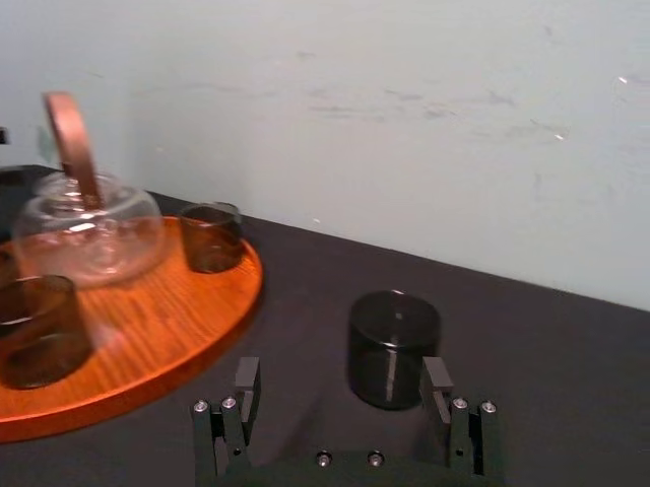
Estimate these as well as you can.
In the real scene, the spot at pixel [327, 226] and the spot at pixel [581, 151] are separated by 12 inches, point to point.
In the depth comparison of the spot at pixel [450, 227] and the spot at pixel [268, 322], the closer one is the spot at pixel [268, 322].
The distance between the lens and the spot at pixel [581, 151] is 15 inches.
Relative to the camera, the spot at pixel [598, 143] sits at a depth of 14 inches.
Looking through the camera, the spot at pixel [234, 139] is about 23 inches away.
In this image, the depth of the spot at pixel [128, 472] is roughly 9 inches.
